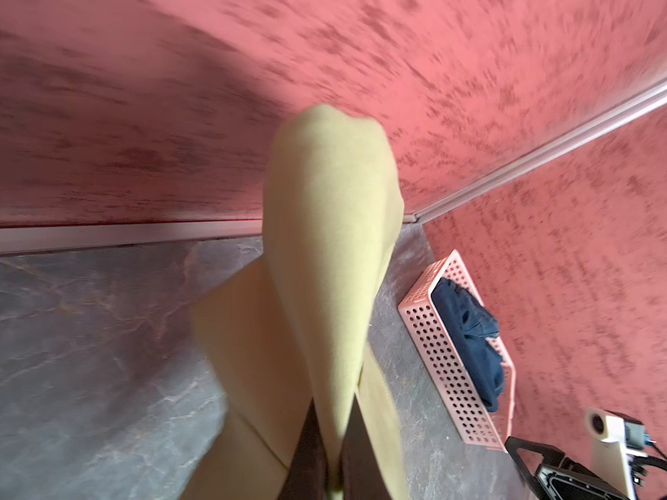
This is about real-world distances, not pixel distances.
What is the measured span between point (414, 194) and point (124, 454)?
609 mm

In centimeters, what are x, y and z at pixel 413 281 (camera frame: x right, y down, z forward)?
(19.6, 7.3, 69.1)

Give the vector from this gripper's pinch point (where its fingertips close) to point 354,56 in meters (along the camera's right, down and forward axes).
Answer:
(0.014, -0.176, 0.099)

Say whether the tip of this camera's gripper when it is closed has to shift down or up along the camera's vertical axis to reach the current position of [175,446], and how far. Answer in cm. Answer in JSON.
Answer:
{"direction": "down", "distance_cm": 12.0}

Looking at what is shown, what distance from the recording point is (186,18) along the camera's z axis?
0.137 metres

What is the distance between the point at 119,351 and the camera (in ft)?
0.836

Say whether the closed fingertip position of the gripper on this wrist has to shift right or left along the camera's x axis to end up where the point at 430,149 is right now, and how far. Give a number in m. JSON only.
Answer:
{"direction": "right", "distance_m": 0.142}

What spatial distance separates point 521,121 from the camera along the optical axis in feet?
1.453

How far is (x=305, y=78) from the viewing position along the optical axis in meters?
0.199

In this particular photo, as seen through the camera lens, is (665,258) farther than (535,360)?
No

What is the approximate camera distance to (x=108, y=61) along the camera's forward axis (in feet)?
0.470

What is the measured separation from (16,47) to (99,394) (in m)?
0.235

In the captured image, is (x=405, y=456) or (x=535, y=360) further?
(x=535, y=360)

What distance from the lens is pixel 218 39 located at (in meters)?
0.152

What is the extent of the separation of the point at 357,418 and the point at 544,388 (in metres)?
0.912

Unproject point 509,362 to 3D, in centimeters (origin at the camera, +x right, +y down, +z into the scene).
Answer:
(46.4, 27.7, 74.6)

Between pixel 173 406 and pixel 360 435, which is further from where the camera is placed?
pixel 173 406

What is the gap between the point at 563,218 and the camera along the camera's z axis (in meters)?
0.687

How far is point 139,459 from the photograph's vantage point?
0.240 metres

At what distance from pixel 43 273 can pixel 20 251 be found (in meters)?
0.023

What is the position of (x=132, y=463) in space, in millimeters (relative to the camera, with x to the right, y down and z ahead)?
(-169, 168, 237)

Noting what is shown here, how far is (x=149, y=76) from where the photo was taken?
6.24 inches

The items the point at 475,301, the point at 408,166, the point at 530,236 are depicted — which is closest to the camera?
the point at 408,166

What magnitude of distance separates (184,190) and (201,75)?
0.146 meters

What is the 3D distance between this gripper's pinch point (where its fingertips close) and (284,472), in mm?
85

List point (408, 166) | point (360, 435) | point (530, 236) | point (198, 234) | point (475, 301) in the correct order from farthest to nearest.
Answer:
point (530, 236)
point (475, 301)
point (408, 166)
point (198, 234)
point (360, 435)

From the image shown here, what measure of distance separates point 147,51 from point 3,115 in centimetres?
8.9
